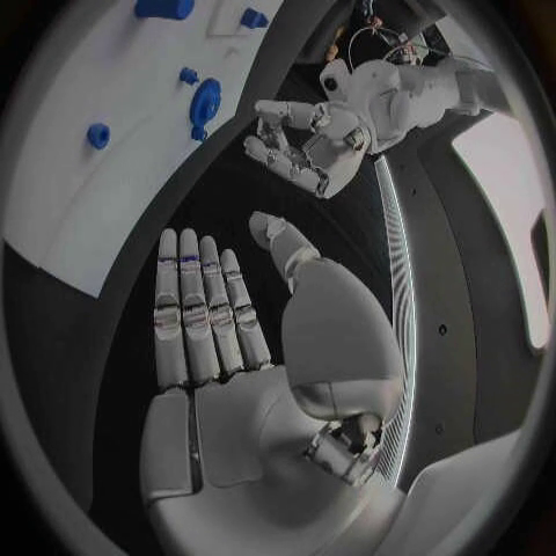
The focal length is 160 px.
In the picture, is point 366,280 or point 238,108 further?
point 366,280

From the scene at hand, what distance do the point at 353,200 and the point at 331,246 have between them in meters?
0.63

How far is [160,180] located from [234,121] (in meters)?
0.27

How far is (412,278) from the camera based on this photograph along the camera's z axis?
115.2cm

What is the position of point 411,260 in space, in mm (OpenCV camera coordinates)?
(1406, -136, 1206)

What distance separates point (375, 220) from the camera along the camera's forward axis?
1.45 meters

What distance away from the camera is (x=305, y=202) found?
0.95 meters

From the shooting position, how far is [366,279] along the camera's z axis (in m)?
1.10

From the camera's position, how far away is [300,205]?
36.17 inches

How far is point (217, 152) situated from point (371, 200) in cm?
180.3

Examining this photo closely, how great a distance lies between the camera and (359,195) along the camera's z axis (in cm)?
138.2

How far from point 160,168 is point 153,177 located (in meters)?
0.01

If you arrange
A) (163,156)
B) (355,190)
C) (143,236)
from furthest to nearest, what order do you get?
(355,190) > (143,236) > (163,156)

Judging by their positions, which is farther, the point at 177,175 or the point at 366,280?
the point at 366,280

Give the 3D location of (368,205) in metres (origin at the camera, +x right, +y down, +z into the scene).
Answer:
(1.043, -0.624, 1.444)

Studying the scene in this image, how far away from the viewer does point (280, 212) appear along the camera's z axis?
0.83 meters

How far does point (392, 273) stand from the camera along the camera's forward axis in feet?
4.51

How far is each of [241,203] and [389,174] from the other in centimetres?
227.0

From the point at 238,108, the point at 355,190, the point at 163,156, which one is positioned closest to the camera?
the point at 163,156

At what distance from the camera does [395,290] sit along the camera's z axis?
128.9 centimetres

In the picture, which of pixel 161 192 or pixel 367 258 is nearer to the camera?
pixel 161 192

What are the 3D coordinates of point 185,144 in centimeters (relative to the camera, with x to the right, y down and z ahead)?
(-13.0, -15.7, 17.5)

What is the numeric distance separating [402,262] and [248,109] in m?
1.73
